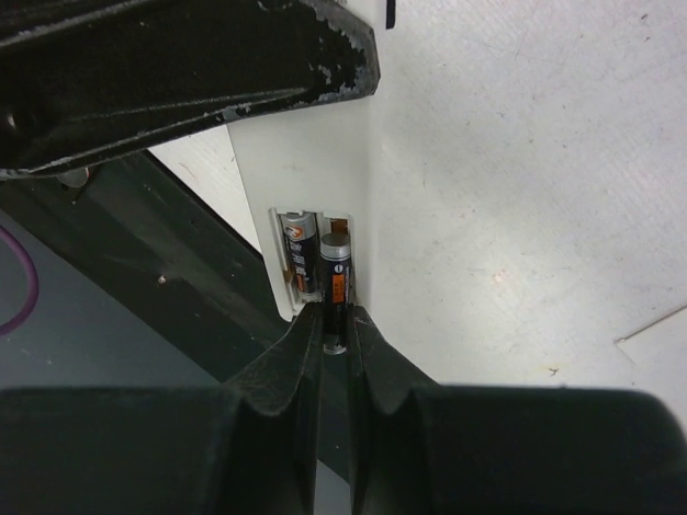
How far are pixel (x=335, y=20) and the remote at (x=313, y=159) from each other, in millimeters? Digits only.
35
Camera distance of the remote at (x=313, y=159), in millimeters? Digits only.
105
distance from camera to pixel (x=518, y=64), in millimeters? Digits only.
242
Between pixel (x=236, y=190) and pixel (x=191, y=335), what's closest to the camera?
pixel (x=236, y=190)
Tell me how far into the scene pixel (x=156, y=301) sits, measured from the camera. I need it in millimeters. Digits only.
374
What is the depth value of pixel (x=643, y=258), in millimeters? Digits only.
286
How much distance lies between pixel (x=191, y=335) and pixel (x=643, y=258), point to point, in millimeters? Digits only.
358
